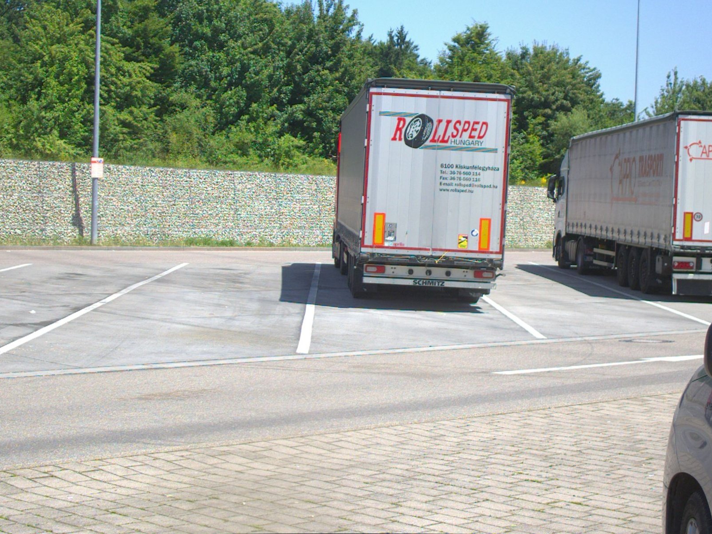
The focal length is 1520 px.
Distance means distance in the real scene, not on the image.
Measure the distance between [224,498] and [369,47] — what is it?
55692 mm

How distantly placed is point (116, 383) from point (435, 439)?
563 cm

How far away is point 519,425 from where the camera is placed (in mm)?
10946

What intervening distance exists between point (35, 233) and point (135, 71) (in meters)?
9.18

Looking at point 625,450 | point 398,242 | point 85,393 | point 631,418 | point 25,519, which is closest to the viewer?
point 25,519

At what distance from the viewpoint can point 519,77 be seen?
7188 centimetres

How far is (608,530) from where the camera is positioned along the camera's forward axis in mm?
7414

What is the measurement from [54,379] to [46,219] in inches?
1281

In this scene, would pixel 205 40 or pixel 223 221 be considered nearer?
pixel 223 221

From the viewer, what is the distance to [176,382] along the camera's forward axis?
15.1m

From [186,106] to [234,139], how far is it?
8.55 ft

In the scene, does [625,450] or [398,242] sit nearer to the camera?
[625,450]

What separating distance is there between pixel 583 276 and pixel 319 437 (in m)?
31.4

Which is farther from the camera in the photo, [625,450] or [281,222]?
[281,222]

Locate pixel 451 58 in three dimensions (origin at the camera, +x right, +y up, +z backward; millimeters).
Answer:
(4485, 9648, -71194)

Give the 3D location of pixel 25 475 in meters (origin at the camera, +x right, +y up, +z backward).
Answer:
(-1.79, -1.12, -8.24)

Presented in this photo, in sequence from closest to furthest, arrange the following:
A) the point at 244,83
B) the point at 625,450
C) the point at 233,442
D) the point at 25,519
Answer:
the point at 25,519 < the point at 625,450 < the point at 233,442 < the point at 244,83

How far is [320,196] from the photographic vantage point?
2192 inches

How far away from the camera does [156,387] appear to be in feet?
47.7

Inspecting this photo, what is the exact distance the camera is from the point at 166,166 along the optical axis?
50.7 meters

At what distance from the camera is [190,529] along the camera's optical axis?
712 cm

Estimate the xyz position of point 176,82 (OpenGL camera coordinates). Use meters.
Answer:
(-6.62, 6.76, -56.08)

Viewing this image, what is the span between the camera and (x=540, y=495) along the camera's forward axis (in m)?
8.36
